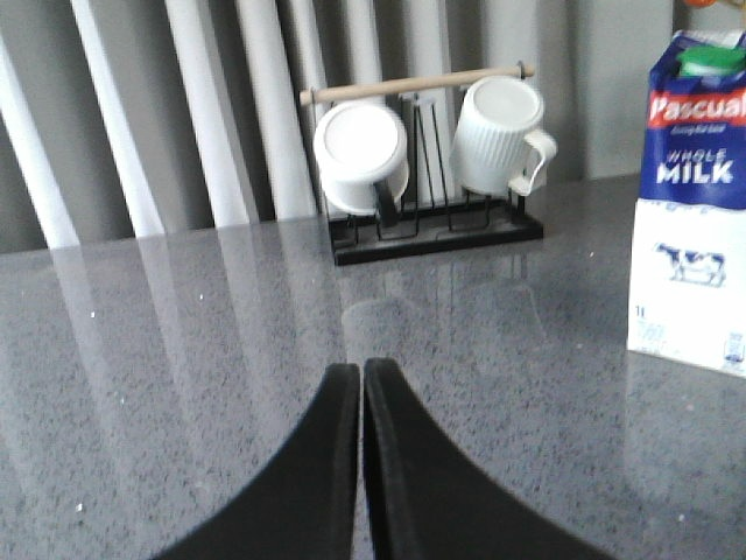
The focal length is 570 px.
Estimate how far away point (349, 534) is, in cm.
7.2
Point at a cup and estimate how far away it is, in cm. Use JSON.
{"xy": [498, 133], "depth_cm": 54.1}
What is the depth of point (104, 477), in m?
0.33
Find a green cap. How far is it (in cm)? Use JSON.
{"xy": [701, 61], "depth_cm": 31.5}
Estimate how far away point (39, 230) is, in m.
0.82
